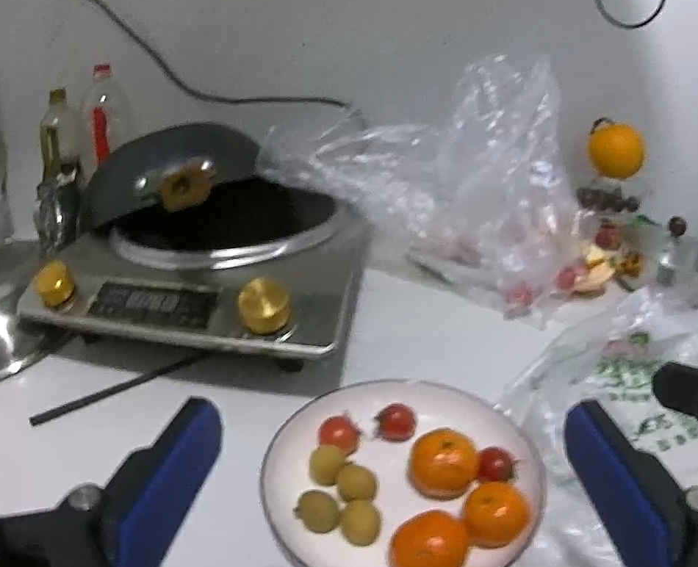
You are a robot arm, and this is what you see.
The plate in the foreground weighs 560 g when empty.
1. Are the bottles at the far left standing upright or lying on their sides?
Standing upright
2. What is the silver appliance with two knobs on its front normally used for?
It is normally used for heating pans to cook food.
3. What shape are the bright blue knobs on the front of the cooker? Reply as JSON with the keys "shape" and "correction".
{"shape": "round", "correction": "The knobs are gold, not bright blue."}
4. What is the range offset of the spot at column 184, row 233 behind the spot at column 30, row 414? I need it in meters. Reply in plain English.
It's 0.108 m farther away.
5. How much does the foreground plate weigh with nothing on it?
560 g
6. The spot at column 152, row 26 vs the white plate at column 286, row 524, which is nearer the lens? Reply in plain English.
The white plate at column 286, row 524 is in front.
